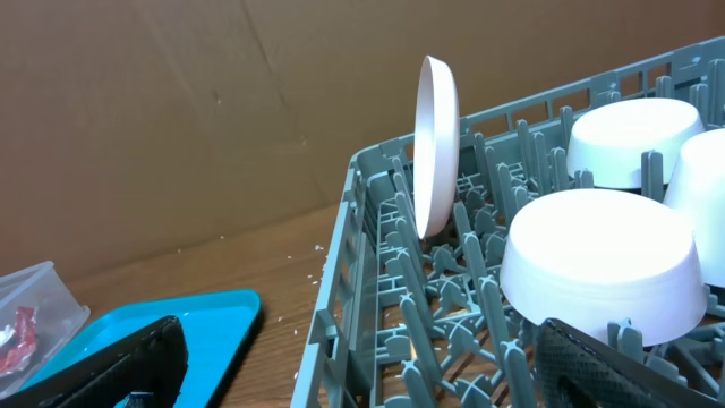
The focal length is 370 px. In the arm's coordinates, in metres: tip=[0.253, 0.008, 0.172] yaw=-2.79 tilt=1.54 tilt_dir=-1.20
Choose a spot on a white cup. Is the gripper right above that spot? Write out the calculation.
White cup: pixel (696, 192)
Where the gripper would land: below the image
Error right in the image ≈ 0.191 m
Error up in the image ≈ 0.140 m
Image right, in the arm's axes = (cos(yaw), sin(yaw)) = (cos(-2.79), sin(-2.79)) = (-0.939, -0.344)
Image up, in the arm's axes = (-sin(yaw), cos(yaw)) = (0.344, -0.939)
Move = error right * image right + error up * image up = 0.191 * (-0.939, -0.344) + 0.140 * (0.344, -0.939) = (-0.131, -0.197) m
Goal = tip + move = (0.253, 0.008) + (-0.131, -0.197) = (0.122, -0.189) m
Length of the move = sqrt((-0.131)^2 + (-0.197)^2) = 0.237 m
Lined up (within 0.02 m)? 0.237 >= 0.02, so no
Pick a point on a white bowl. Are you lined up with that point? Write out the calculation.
White bowl: pixel (632, 126)
Where the gripper would land: below the image
Error right in the image ≈ 0.231 m
Error up in the image ≈ 0.263 m
Image right, in the arm's axes = (cos(yaw), sin(yaw)) = (cos(-2.79), sin(-2.79)) = (-0.939, -0.344)
Image up, in the arm's axes = (-sin(yaw), cos(yaw)) = (0.344, -0.939)
Move = error right * image right + error up * image up = 0.231 * (-0.939, -0.344) + 0.263 * (0.344, -0.939) = (-0.126, -0.326) m
Goal = tip + move = (0.253, 0.008) + (-0.126, -0.326) = (0.127, -0.318) m
Length of the move = sqrt((-0.126)^2 + (-0.326)^2) = 0.350 m
Lined up (within 0.02 m)? 0.350 >= 0.02, so no
